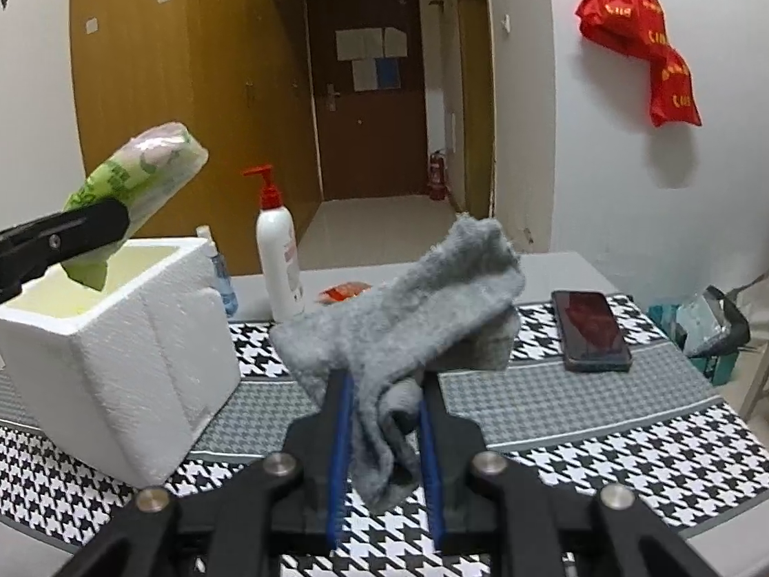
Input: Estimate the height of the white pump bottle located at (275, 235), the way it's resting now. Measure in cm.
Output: It's 16.4 centimetres tall.
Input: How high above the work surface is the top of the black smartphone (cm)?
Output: It reaches 1.6 centimetres.
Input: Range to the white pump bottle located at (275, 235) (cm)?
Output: About 49.2 centimetres.
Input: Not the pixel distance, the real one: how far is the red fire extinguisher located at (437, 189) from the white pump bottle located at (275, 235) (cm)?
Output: Around 347.4 centimetres.
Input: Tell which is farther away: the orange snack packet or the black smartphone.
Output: The orange snack packet is further away.
